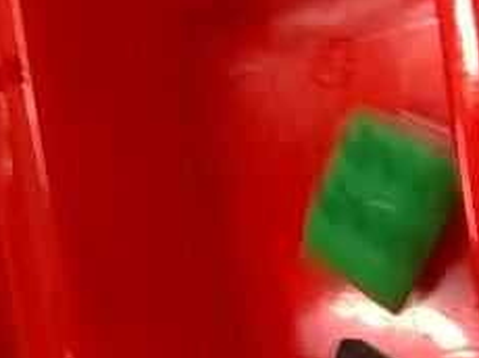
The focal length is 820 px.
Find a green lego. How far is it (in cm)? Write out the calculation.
Position in the image: (384, 205)
Endpoints: (343, 275), (410, 141)
Span in pixels = sqrt((410 - 343)^2 + (275 - 141)^2) = 150 px
Real span: about 4.0 cm
Depth = focal length * real span / span in pixels = 820 * 4.0 / 150 = 21.9 cm
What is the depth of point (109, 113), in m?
0.23
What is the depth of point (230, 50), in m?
0.26
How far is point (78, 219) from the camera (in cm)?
21.4
